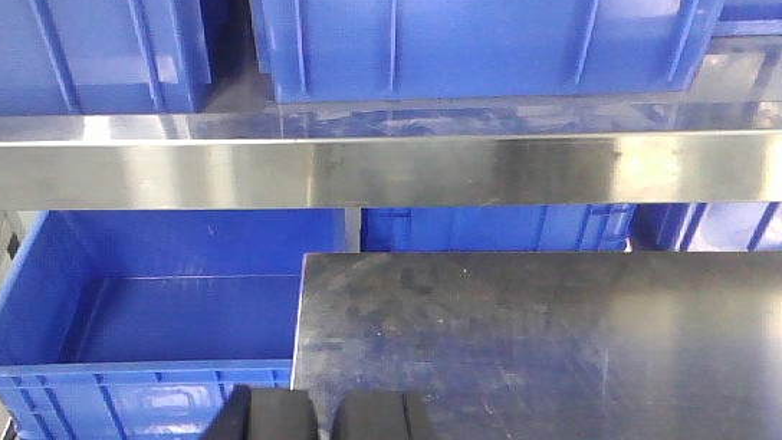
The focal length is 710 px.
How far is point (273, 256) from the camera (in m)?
1.10
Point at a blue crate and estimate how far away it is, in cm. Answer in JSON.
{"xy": [128, 321], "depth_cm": 108.5}
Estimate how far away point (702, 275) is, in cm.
51.3
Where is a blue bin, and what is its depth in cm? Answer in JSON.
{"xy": [345, 33], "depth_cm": 50.8}
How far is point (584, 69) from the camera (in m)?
0.51
